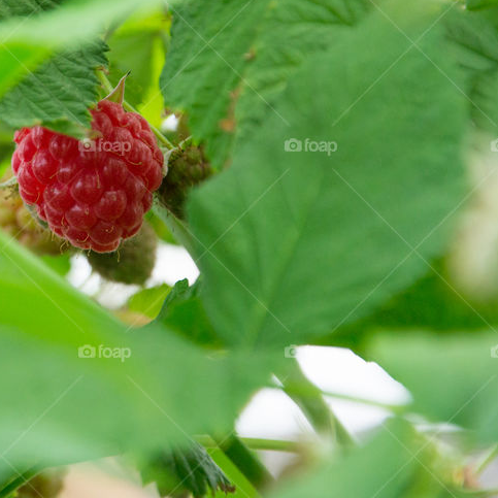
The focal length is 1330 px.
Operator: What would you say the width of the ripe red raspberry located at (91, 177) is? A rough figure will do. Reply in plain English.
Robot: Approximately 20 mm.
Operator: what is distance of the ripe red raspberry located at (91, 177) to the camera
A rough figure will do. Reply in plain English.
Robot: About 185 mm from the camera.
